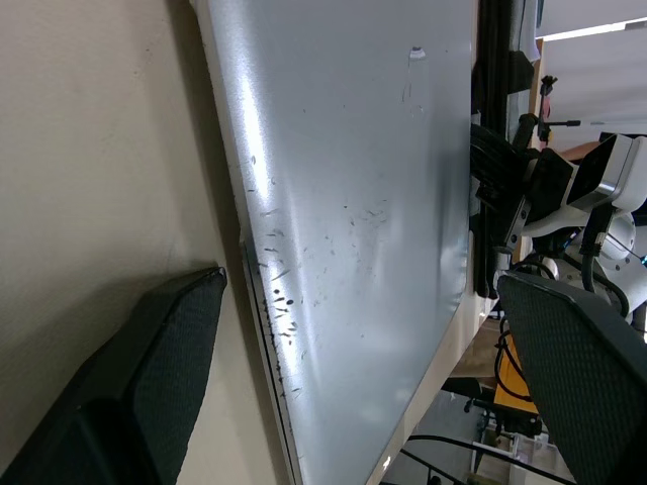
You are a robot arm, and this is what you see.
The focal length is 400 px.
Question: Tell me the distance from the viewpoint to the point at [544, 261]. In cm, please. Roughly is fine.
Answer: About 32 cm.

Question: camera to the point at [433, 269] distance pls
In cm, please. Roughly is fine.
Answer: About 24 cm.

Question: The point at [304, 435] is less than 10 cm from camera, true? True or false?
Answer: False.

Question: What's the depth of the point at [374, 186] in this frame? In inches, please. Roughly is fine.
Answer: About 6 in.

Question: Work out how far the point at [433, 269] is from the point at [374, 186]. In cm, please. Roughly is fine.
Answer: About 12 cm.

